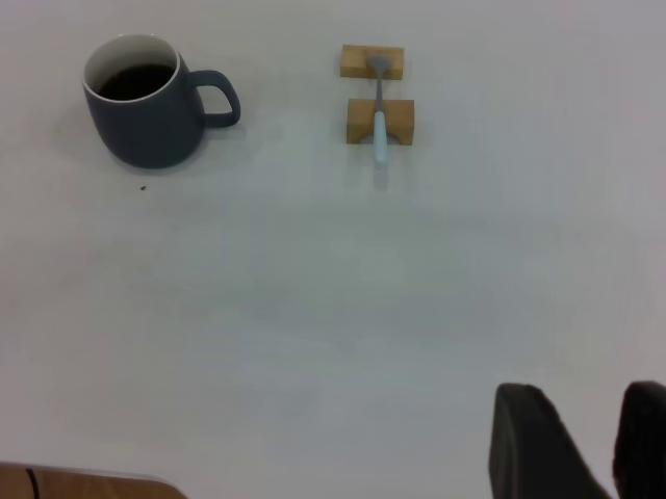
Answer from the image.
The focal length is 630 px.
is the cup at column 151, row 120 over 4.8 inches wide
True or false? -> false
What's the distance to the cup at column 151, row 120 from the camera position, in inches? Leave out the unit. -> 20.5
